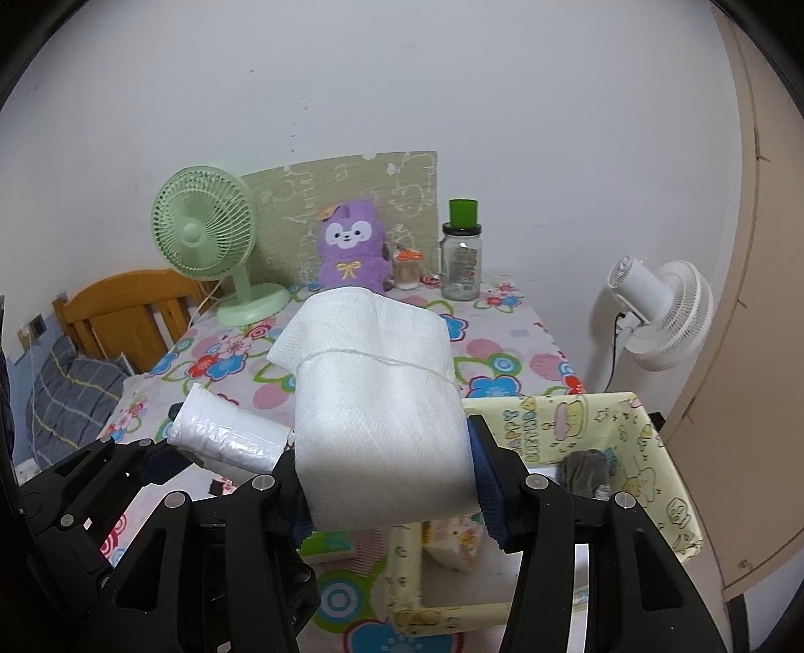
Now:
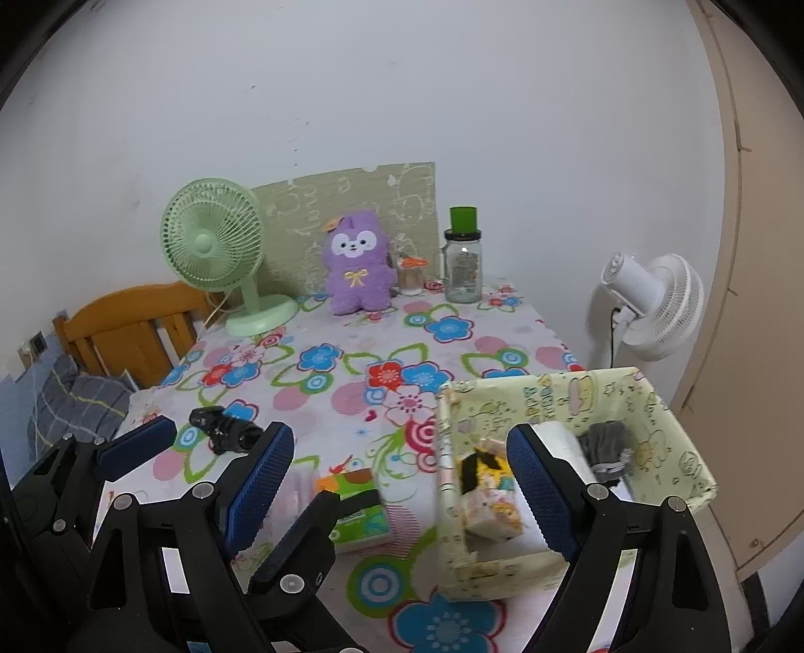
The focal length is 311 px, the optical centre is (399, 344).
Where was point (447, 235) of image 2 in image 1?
[446, 228]
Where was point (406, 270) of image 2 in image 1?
[401, 263]
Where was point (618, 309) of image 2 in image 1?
[623, 315]
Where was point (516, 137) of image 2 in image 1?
[525, 128]
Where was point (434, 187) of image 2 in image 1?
[436, 177]
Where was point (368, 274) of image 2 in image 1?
[361, 266]
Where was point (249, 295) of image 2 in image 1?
[240, 283]
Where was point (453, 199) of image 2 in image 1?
[454, 191]
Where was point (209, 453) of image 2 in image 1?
hidden
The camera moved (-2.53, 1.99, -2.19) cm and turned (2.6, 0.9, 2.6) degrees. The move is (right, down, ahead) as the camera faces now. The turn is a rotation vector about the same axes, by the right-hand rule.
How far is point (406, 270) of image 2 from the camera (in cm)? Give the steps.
In image 1: (401, 263)
Lens distortion: small
Without the rotation = (401, 263) rotated by (-2.6, -0.9, -2.6) degrees = (393, 278)
Disparity in x = 393 − 406 = -13 px
Pixels from centre = 393 − 399 = -6 px
Depth = (focal length × move right − pixels from centre × move ahead) / disparity = (311 × (-2.53) − (-6) × (-2.19)) / (-13) = (-786.83 − 13.14) / (-13) = -799.97 / (-13) = 61.5 cm
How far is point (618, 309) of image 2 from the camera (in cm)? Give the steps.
In image 1: (623, 315)
Lens distortion: too large to triangulate
Depth ≈ 61.4 cm
